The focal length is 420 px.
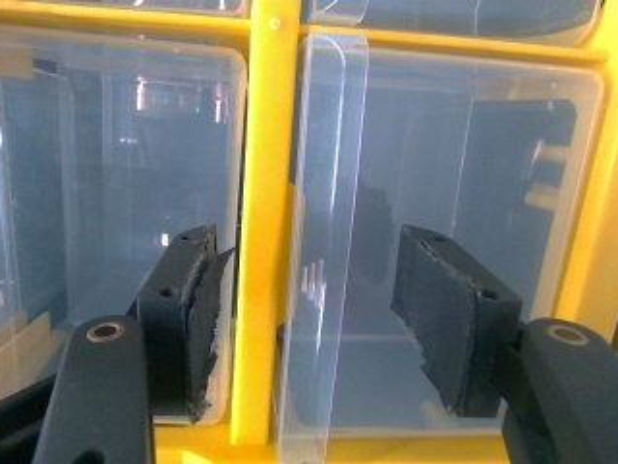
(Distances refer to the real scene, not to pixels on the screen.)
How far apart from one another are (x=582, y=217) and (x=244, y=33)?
107 millimetres

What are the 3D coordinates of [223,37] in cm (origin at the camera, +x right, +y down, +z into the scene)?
(-2.2, -5.0, 10.5)

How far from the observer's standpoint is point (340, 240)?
0.106 m

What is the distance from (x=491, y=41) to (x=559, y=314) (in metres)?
0.082

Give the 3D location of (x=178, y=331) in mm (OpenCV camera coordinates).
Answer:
(-22, 17, 70)

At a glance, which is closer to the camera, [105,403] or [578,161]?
[105,403]

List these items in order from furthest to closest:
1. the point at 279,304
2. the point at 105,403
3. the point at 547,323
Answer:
the point at 279,304 → the point at 547,323 → the point at 105,403

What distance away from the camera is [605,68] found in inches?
4.70

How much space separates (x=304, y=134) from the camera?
10.3cm

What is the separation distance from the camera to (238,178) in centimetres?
11.5

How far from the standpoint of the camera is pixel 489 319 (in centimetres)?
7.5

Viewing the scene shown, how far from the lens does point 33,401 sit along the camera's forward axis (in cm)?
6.1

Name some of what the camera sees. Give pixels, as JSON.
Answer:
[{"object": "swung-out clear door", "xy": [325, 261]}]

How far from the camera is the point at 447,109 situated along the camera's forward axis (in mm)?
119

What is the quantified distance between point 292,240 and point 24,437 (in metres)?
0.072

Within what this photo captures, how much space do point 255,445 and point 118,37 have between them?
12.3 cm

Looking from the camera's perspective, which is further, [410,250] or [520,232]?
[520,232]

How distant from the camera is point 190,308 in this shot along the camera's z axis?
73mm
